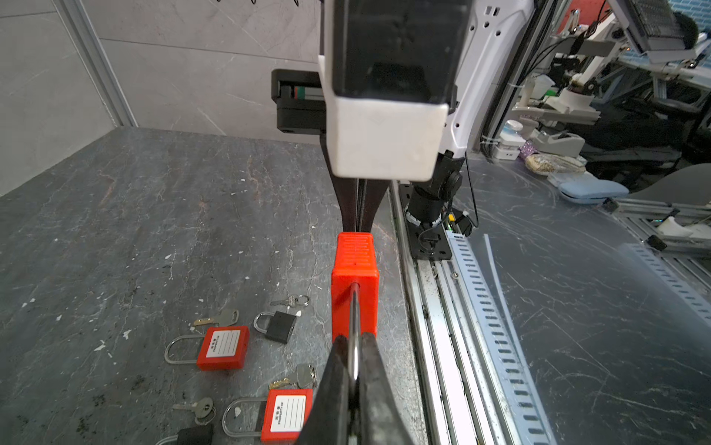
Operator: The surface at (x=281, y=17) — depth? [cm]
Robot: Estimated at 58.1 cm.
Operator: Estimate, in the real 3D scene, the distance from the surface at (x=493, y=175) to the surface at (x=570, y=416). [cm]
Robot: About 49.1 cm apart.
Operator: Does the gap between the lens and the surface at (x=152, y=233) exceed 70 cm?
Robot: No
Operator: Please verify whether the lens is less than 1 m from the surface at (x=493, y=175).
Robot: Yes
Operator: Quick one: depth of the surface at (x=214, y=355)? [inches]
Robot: Around 10.9 in.
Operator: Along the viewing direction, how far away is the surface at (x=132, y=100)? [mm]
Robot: I'd estimate 677 mm.
